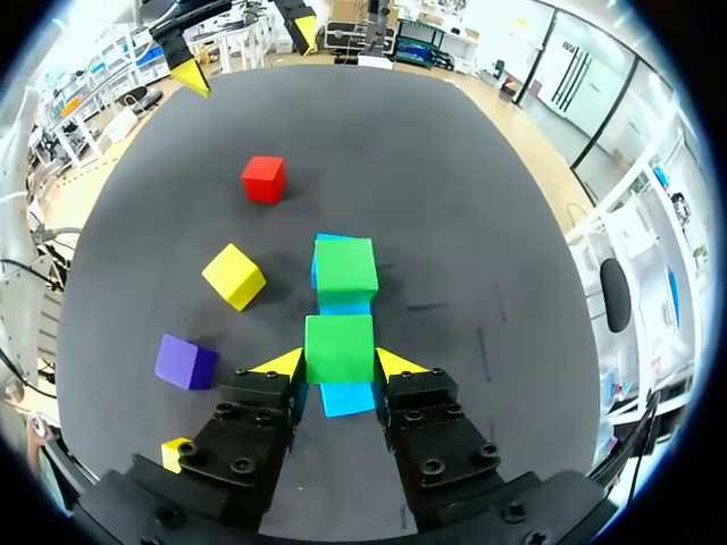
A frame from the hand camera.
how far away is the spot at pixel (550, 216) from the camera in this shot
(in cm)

~25.0 cm

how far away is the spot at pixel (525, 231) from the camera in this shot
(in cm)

~22.7 cm

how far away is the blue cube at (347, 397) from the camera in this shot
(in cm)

~11.7 cm

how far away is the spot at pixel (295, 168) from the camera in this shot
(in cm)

~22.8 cm

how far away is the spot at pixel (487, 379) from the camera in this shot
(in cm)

~15.3 cm

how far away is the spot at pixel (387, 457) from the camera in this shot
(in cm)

~12.5 cm

